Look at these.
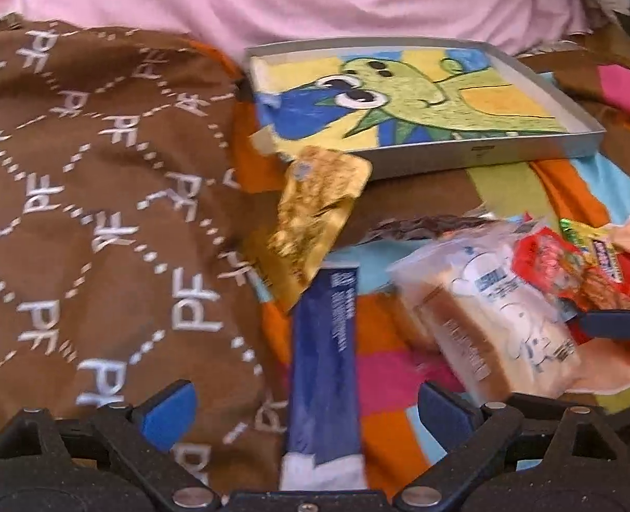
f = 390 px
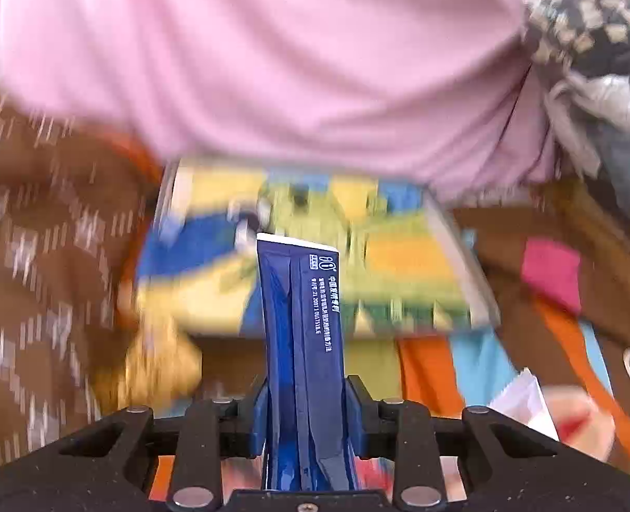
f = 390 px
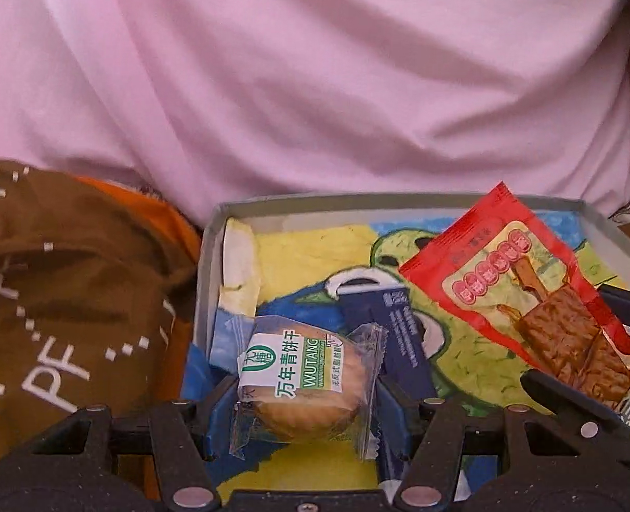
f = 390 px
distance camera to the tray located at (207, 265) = 22 centimeters.
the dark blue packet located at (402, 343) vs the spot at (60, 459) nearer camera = The spot at (60, 459).
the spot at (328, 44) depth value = 28 centimeters.
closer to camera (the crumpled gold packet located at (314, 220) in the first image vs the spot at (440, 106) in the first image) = The crumpled gold packet located at (314, 220) in the first image.
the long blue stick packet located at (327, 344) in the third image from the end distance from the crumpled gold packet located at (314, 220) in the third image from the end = 8 centimeters.
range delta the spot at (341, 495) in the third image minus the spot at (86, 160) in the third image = -20 centimeters.
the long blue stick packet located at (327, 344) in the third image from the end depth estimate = 21 centimeters.
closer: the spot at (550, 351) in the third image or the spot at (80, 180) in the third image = The spot at (550, 351) in the third image.
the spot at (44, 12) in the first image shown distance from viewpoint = 31 centimeters.
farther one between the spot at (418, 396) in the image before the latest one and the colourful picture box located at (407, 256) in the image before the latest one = The colourful picture box located at (407, 256) in the image before the latest one.
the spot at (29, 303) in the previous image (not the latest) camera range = 25 centimeters.
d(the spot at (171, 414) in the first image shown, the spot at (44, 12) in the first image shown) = 48 centimeters.
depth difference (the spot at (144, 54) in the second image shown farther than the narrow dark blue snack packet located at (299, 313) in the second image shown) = 24 centimeters.
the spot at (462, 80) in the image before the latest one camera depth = 50 centimeters.
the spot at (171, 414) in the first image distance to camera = 11 centimeters.
